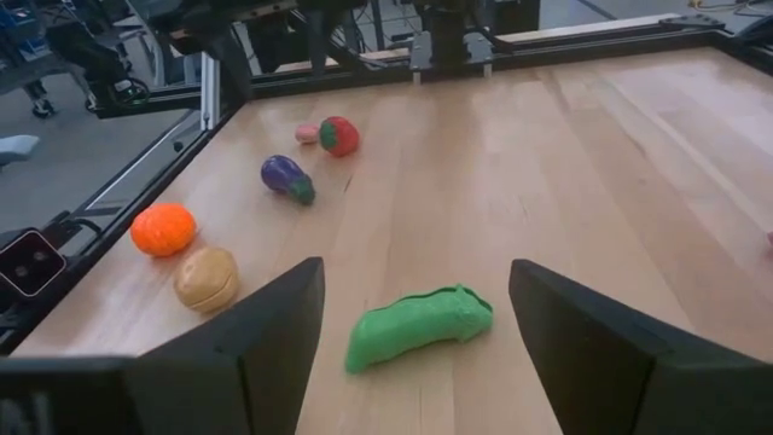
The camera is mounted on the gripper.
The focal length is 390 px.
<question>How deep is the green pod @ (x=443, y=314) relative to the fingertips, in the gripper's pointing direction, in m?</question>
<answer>0.102 metres.</answer>
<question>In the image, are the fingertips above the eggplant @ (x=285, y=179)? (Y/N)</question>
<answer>N.</answer>
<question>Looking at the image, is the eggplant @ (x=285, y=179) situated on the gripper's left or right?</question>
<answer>Left.</answer>
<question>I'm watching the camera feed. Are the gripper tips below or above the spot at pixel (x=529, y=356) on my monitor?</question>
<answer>Above.</answer>
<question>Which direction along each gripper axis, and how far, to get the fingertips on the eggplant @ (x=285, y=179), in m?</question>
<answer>Left 0.111 metres, down 0.050 metres, forward 0.284 metres.</answer>
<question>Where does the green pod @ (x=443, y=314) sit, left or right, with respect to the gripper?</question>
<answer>Right.</answer>
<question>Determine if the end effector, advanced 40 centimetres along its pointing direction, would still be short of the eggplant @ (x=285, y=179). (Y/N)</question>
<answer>N.</answer>
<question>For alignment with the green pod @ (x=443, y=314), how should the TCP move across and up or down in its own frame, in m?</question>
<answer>Right 0.024 metres, down 0.082 metres.</answer>
